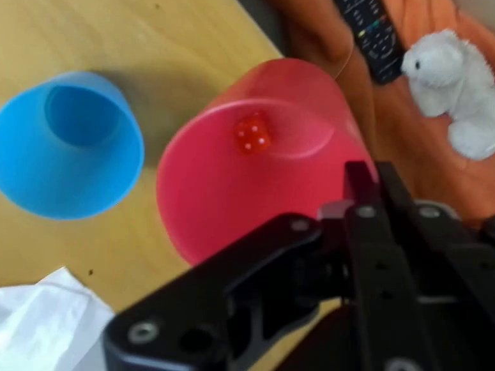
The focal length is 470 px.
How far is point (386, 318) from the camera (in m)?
0.080
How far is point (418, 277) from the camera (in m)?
0.117
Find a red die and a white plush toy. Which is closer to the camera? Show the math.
Red die: pixel (251, 133), depth ≈ 23.1 cm
White plush toy: pixel (447, 69), depth ≈ 54.9 cm
Comparison: 23.1 < 54.9
Closer to the camera: red die
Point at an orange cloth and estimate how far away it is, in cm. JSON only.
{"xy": [492, 186], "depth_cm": 68.9}
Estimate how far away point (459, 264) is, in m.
0.098
